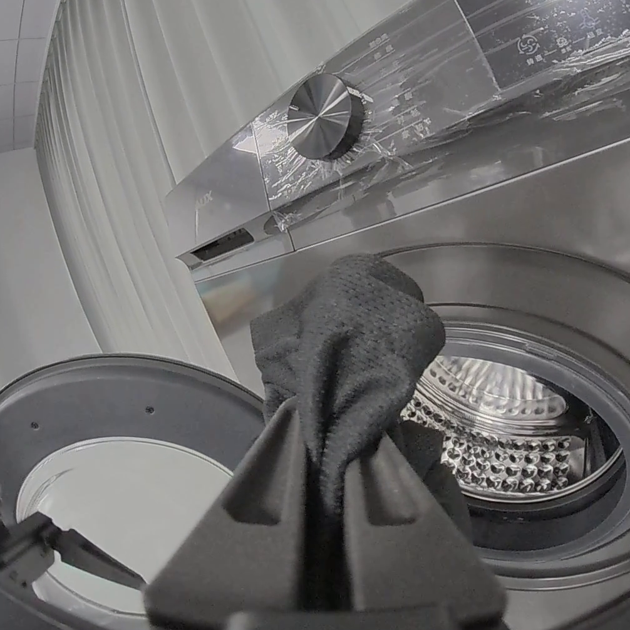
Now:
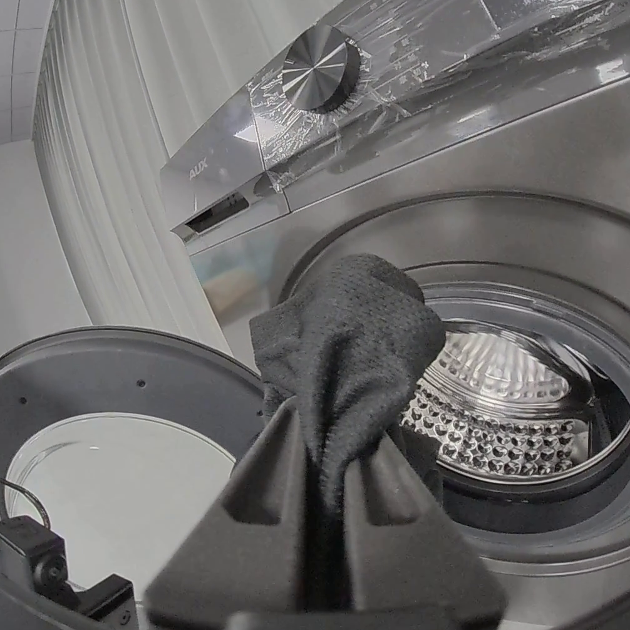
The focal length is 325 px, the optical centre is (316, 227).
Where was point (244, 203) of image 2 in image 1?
[249, 238]
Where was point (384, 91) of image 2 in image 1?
[387, 144]
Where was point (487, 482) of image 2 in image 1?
[483, 500]
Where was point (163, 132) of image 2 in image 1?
[168, 154]
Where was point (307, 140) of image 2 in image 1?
[311, 185]
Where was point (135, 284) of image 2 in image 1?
[137, 296]
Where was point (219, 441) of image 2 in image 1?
[225, 463]
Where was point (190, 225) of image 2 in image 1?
[196, 254]
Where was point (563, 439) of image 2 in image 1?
[560, 456]
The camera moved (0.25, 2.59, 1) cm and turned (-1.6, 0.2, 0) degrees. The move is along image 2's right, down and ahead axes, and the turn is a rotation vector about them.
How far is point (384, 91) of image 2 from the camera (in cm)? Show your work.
In image 1: (387, 144)
Lens distortion: too large to triangulate
Estimated depth: about 19.1 cm
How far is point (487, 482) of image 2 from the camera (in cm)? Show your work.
In image 1: (483, 500)
Lens distortion: too large to triangulate
Estimated depth: about 32.3 cm
